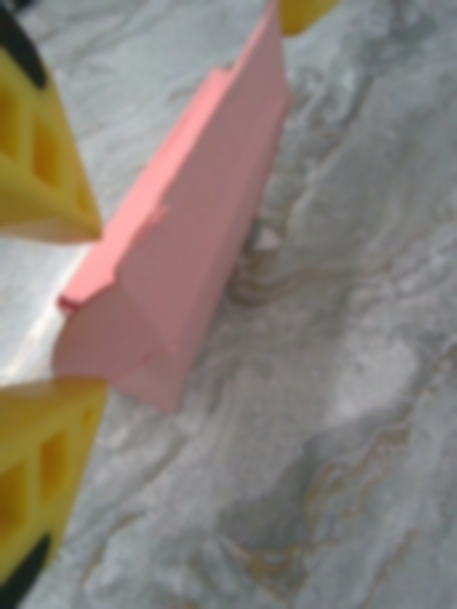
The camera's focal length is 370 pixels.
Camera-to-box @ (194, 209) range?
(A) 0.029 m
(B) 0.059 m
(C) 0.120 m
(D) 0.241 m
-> (C) 0.120 m
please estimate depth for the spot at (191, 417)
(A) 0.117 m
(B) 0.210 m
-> (B) 0.210 m
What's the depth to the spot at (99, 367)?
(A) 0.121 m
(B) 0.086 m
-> (A) 0.121 m
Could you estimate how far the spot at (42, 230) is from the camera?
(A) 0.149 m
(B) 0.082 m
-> (B) 0.082 m
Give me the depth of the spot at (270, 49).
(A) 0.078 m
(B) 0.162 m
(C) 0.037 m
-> (B) 0.162 m
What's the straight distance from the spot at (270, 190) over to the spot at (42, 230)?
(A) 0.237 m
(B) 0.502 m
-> (A) 0.237 m
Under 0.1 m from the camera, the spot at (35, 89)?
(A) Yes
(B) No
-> (A) Yes
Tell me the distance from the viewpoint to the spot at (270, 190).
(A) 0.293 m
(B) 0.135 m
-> (A) 0.293 m
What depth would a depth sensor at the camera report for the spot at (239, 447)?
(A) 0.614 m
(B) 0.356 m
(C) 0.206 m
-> (C) 0.206 m
